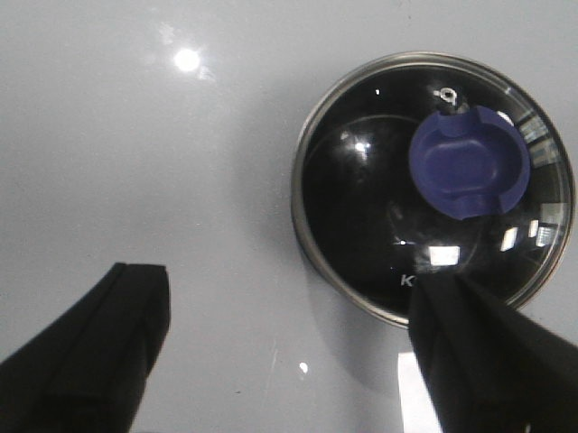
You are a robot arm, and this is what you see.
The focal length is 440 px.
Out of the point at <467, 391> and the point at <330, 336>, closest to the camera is the point at <467, 391>.
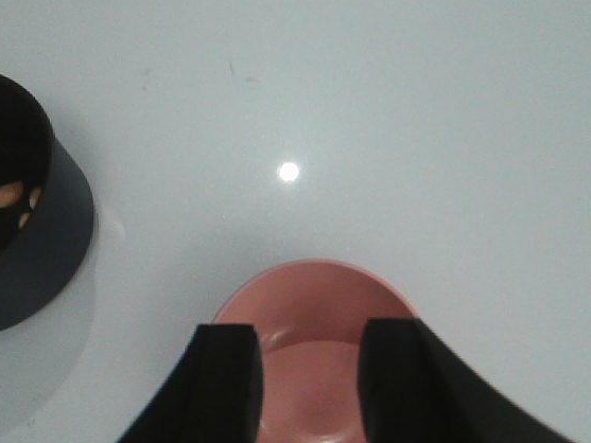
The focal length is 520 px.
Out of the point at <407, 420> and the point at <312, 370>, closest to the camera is the point at <407, 420>.
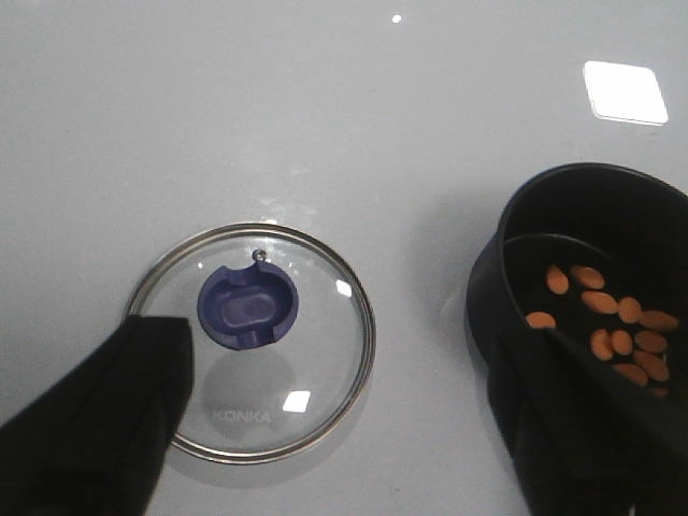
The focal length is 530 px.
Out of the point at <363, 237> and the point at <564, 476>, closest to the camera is the point at <564, 476>.
